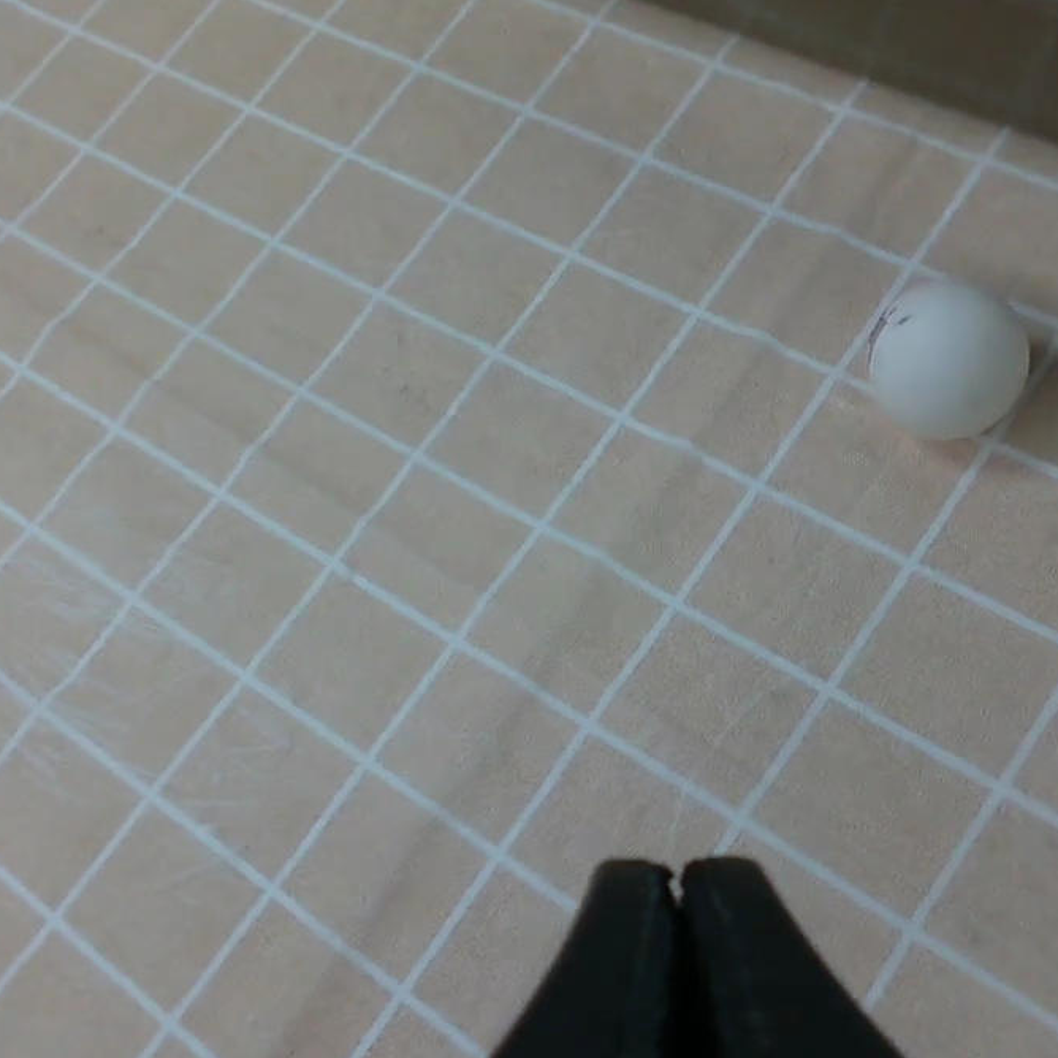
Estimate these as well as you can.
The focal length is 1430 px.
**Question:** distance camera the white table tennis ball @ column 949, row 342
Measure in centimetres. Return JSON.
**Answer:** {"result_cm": 35}

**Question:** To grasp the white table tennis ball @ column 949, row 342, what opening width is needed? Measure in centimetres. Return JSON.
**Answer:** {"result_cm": 4}

